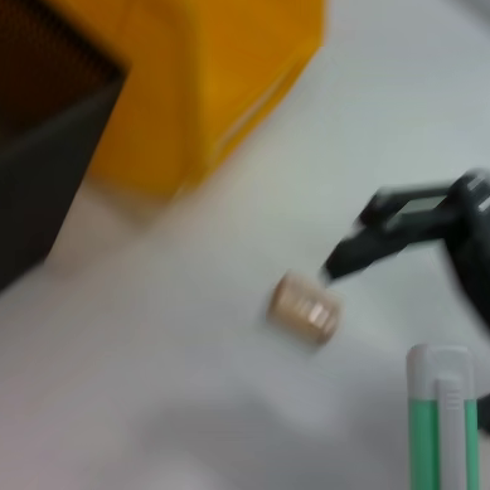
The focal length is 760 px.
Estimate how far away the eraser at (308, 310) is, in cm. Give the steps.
Real size: about 3.6 cm
Edges: (272, 292), (338, 325)
Size in pixels = sqrt((338 - 272)^2 + (325 - 292)^2) = 74 px
Depth = focal length * real size / size in pixels = 760 * 3.6 / 74 = 37.0 cm
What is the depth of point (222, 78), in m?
0.46
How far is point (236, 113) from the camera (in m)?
0.36
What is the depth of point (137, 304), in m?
0.34
